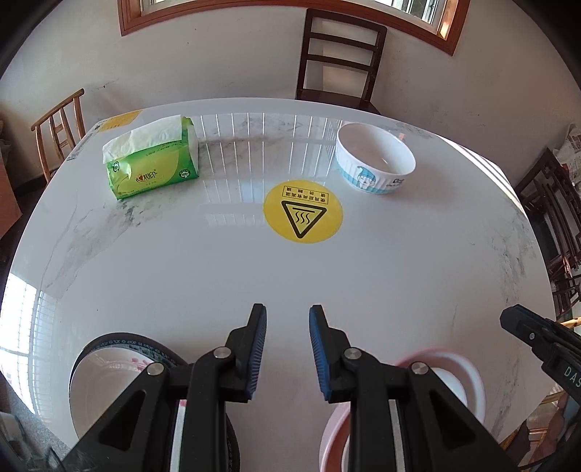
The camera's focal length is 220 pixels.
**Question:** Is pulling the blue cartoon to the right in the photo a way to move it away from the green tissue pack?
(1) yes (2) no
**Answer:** (1)

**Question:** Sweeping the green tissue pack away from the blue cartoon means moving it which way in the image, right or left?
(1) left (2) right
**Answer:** (1)

